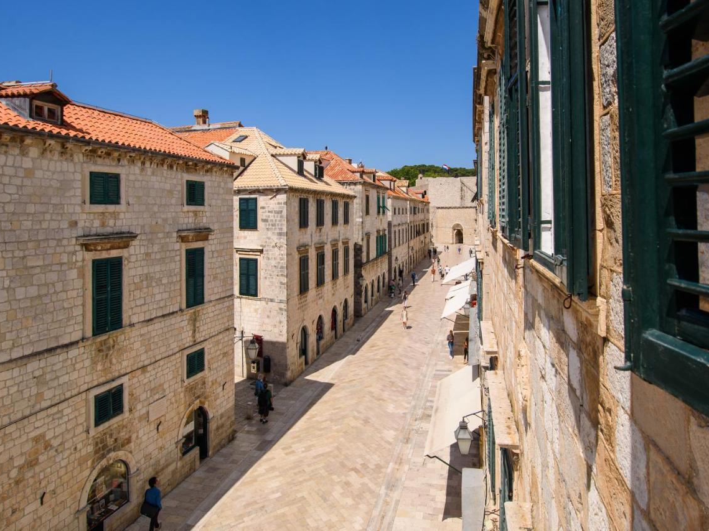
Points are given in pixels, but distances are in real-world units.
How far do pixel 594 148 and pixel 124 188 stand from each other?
1135 centimetres

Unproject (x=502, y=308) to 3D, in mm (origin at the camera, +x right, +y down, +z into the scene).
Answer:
(2062, 596, 6913)

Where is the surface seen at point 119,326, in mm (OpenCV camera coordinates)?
(-5285, 1364, 11315)

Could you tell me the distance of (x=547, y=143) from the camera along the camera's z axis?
3519 mm

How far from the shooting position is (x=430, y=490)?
13.1 meters

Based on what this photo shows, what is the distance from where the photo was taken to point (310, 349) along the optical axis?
23.3m

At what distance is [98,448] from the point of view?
10732mm

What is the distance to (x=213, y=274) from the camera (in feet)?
48.3

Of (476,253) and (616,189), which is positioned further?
(476,253)

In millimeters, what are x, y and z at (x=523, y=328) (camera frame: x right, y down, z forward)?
(1542, 575, 4502)

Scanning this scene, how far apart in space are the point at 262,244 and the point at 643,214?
19673mm

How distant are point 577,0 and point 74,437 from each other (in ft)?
37.3

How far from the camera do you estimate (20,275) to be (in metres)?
9.08

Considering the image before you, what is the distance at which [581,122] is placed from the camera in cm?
212

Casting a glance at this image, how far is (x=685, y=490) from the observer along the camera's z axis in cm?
140

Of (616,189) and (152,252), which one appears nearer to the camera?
(616,189)

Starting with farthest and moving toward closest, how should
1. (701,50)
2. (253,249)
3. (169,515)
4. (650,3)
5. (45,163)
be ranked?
(253,249) → (169,515) → (45,163) → (701,50) → (650,3)

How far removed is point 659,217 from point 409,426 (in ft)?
53.8

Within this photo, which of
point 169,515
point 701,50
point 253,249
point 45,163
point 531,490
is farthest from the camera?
point 253,249

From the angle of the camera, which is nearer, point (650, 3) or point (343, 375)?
point (650, 3)

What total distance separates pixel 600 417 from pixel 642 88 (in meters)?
1.37

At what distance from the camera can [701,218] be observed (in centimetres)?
179

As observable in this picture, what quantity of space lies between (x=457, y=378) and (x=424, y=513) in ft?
11.7
